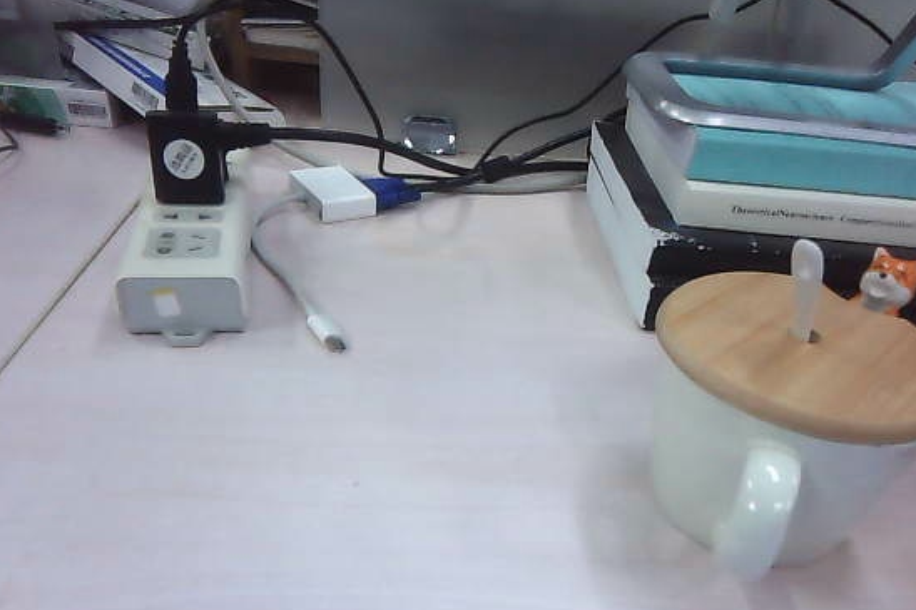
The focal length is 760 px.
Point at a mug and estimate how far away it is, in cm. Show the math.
Pixel: (764, 493)
Endpoints: (747, 578), (790, 429)
Size in pixels = √((790 − 747)² + (578 − 429)²) = 155 px
Actual size ≈ 4.9 cm
Depth = focal length × actual size ÷ size in pixels = 760 × 4.9 ÷ 155 = 24.0 cm
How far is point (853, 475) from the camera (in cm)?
25.0
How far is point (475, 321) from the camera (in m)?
0.417
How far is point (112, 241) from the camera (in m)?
0.451
